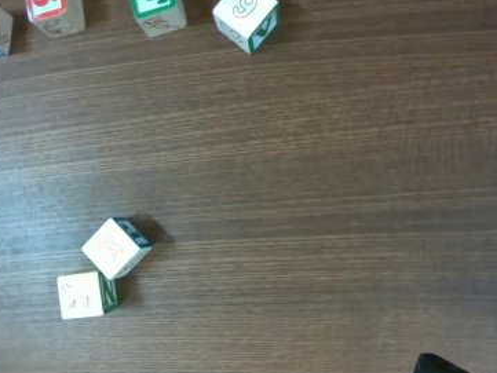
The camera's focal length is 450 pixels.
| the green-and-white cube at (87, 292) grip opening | 3.7 cm |
